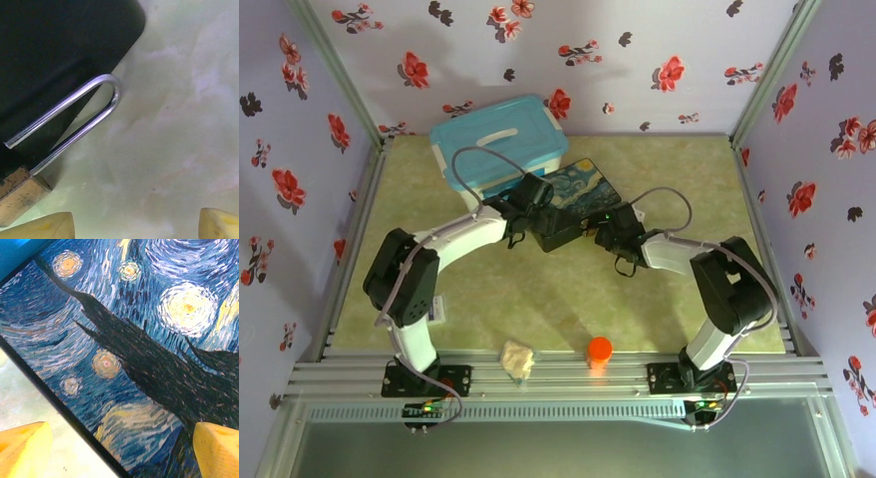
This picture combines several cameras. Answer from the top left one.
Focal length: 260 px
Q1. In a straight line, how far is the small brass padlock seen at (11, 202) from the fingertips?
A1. approximately 55 millimeters

